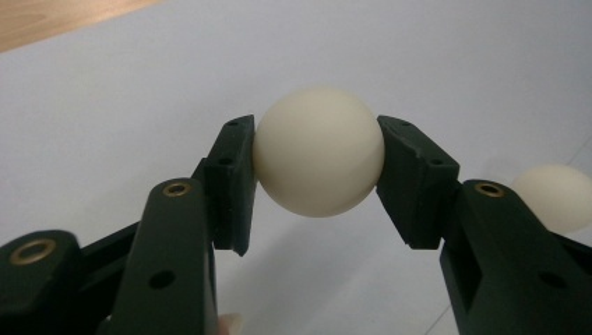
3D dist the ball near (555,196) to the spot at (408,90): 11.6 centimetres
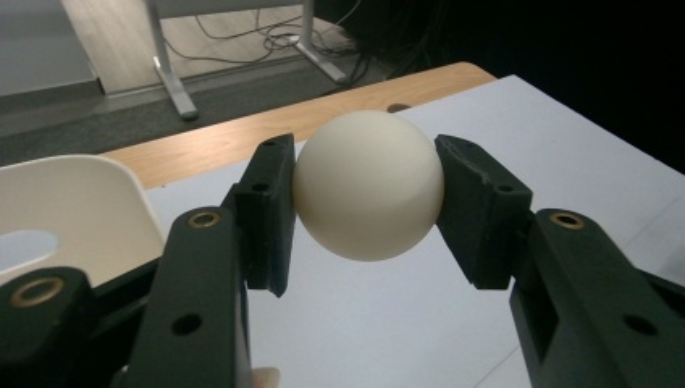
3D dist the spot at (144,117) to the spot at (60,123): 30.2 centimetres
